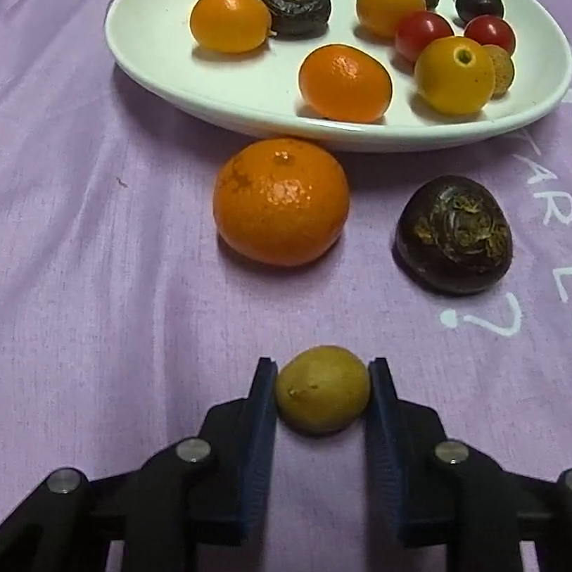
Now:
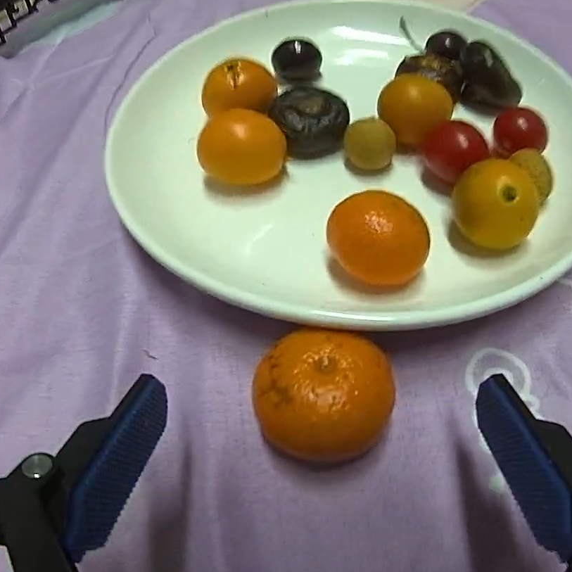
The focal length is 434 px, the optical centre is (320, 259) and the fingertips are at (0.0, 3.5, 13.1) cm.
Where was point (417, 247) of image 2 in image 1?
[379, 89]
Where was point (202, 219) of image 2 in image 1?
[187, 76]
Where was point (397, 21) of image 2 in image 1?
out of view
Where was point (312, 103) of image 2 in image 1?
out of view
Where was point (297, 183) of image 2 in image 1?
[277, 55]
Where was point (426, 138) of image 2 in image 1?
[398, 24]
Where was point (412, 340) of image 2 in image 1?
[369, 180]
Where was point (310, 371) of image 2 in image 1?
[270, 164]
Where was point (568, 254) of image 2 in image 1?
[519, 114]
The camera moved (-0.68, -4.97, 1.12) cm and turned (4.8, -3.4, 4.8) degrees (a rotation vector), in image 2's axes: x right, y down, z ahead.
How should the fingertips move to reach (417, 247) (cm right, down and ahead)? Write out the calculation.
Same point in image 1: (379, 89)
Lens distortion: too large to triangulate
Depth by eye ≈ 15.0 cm
Right of the camera = (x - centre x) · depth / focal length = (417 - 320) · 15.0 / 434 = 3.4 cm
Down from the camera = (y - centre y) · depth / focal length = (247 - 259) · 15.0 / 434 = -0.4 cm
Offset = (right, down, depth) - fingertips = (3.4, -0.4, 15.0) - (0.0, 3.5, 13.1) = (3.4, -3.9, 1.9) cm
Between the fingers? no
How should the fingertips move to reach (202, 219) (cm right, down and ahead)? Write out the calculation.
Same point in image 1: (187, 76)
Lens distortion: too large to triangulate
Depth by eye ≈ 19.0 cm
Right of the camera = (x - centre x) · depth / focal length = (202 - 320) · 19.0 / 434 = -5.2 cm
Down from the camera = (y - centre y) · depth / focal length = (219 - 259) · 19.0 / 434 = -1.8 cm
Offset = (right, down, depth) - fingertips = (-5.2, -1.8, 19.0) - (0.0, 3.5, 13.1) = (-5.2, -5.3, 5.9) cm
Between the fingers? no
